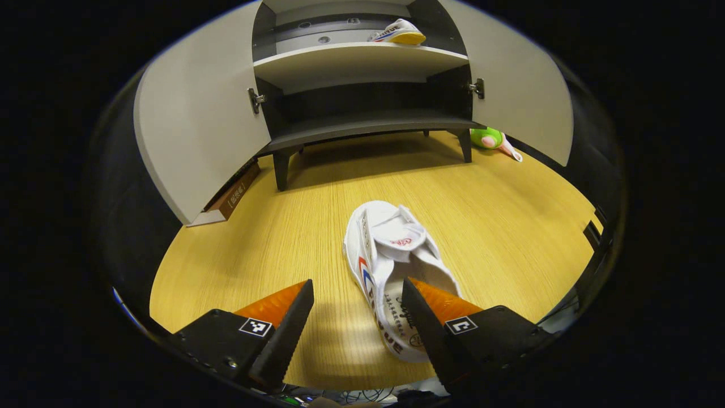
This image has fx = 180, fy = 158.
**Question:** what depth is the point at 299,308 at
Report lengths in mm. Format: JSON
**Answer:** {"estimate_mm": 102}

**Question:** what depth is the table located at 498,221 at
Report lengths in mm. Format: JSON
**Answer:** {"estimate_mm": 222}

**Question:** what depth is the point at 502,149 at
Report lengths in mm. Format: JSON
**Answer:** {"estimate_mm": 416}

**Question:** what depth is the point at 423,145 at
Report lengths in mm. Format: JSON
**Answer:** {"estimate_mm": 479}

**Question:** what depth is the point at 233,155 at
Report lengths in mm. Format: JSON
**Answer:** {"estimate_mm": 190}

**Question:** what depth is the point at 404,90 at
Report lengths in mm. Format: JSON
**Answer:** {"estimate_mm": 463}

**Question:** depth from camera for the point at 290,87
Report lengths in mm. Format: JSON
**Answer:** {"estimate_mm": 399}

